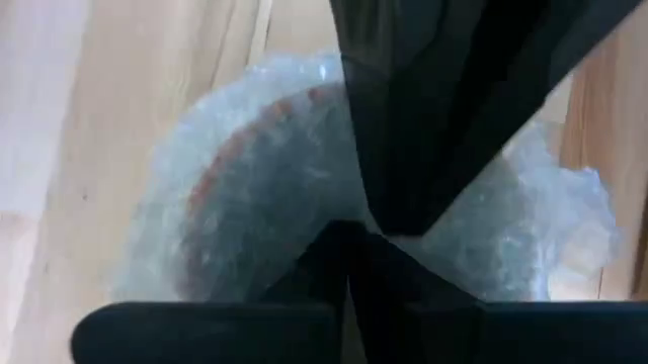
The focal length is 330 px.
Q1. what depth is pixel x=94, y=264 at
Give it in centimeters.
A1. Its depth is about 14cm.

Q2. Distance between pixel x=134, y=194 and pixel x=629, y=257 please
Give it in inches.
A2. Looks like 10in.

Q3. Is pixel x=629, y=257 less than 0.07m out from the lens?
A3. No.

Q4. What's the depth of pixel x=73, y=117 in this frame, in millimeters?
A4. That's 137mm.

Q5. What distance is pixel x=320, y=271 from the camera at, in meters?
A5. 0.07m or so.

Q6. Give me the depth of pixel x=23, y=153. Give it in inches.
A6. I'd say 5in.

